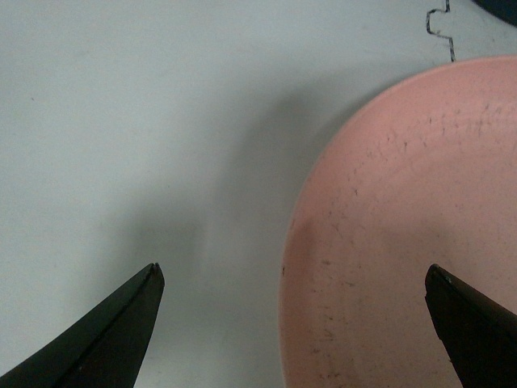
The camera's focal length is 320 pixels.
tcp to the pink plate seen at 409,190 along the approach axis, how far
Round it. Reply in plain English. Ignoring sideways offset, the pink plate seen at 409,190 is ahead of the fingertips along the approach axis by 2 in.
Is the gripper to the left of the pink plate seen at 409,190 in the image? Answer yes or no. yes
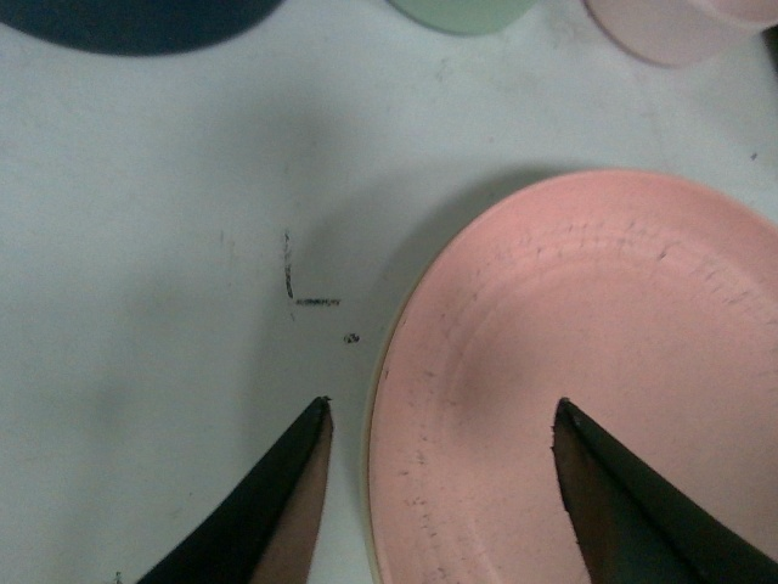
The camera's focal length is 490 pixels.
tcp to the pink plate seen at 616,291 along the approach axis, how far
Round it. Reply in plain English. Ignoring sideways offset, the pink plate seen at 616,291 is ahead of the fingertips along the approach axis by 4 in.
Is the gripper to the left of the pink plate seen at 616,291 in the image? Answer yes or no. yes
